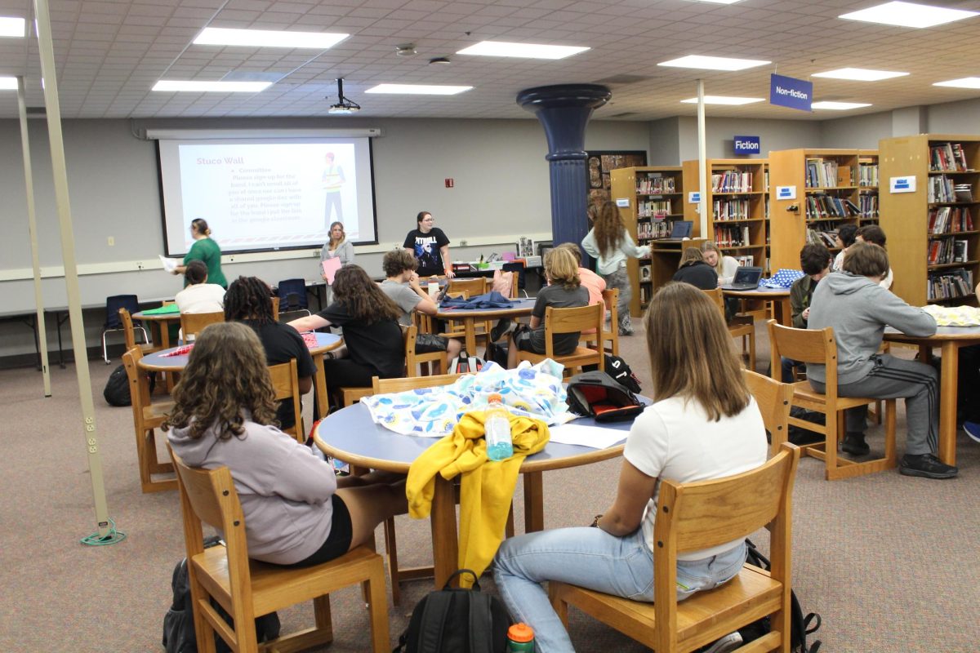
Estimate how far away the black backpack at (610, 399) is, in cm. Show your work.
Edge pixels: (567, 385), (643, 410)
Real size ≈ 25.6 cm
Size in pixels = √((643 − 567)² + (410 − 385)²) = 80 px
Focal length ≈ 830 px
Depth = focal length × real size / size in pixels = 830 × 25.6 / 80 = 265.6 cm
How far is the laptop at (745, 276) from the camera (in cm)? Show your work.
Edge pixels: (723, 286), (758, 287)
Real size ≈ 28.8 cm
Size in pixels = √((758 − 723)² + (287 − 286)²) = 35 px
Depth = focal length × real size / size in pixels = 830 × 28.8 / 35 = 683.0 cm
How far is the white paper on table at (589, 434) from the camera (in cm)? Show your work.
Edge pixels: (549, 430), (624, 441)
Real size ≈ 22.2 cm
Size in pixels = √((624 − 549)² + (441 − 430)²) = 76 px
Depth = focal length × real size / size in pixels = 830 × 22.2 / 76 = 242.4 cm
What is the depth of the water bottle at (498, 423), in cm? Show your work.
Edge pixels: (494, 393), (500, 461)
Real size ≈ 18.6 cm
Size in pixels = √((500 − 494)² + (461 − 393)²) = 68 px
Depth = focal length × real size / size in pixels = 830 × 18.6 / 68 = 227.0 cm
